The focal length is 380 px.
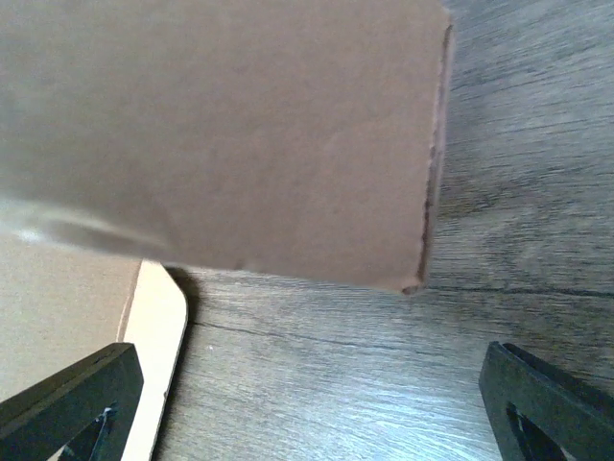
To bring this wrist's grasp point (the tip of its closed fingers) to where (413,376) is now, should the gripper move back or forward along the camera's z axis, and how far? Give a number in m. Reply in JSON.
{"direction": "forward", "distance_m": 0.023}

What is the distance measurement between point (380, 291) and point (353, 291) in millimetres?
11

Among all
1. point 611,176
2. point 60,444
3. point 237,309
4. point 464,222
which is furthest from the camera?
point 237,309

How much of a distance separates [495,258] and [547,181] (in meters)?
0.025

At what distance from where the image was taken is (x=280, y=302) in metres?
0.156

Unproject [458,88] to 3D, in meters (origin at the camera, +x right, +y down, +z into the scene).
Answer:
(0.049, -0.046, 0.120)

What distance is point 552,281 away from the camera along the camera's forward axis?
0.098 meters

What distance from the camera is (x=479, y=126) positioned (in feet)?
0.375

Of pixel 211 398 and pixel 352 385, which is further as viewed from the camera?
pixel 211 398

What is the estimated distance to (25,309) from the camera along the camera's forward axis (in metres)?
0.210

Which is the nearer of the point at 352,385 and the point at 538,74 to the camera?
the point at 538,74

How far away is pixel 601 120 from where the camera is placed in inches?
3.76

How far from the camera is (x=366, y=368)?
0.421 feet

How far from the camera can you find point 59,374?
7.4 centimetres

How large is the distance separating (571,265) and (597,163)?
27 millimetres

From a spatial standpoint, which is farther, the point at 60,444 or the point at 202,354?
the point at 202,354

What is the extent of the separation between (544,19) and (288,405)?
156mm

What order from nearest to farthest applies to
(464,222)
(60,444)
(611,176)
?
(60,444) → (611,176) → (464,222)

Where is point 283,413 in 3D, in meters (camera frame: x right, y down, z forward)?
(-0.009, 0.073, 0.148)

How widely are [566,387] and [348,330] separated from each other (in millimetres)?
72

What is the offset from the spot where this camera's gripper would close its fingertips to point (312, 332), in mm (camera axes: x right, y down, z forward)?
(1, 5, 49)

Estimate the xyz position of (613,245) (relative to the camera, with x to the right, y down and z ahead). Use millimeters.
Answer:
(76, 4, 91)

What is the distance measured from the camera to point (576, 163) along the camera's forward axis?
0.321 feet

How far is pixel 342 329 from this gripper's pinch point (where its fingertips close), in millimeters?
43

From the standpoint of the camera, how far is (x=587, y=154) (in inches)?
3.79

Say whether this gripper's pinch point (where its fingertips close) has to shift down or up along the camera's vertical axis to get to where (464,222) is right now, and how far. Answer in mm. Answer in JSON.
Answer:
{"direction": "up", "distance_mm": 37}
